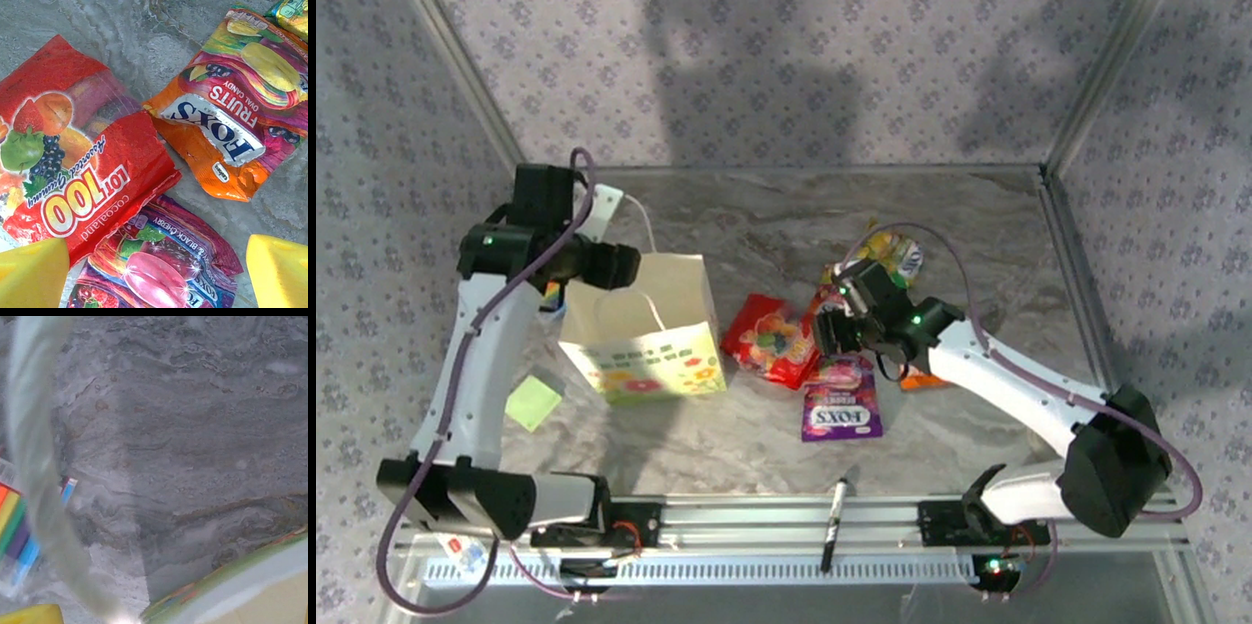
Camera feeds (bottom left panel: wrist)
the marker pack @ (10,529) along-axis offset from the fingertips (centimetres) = 23.8
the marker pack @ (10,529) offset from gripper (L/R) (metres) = 0.175 to the left
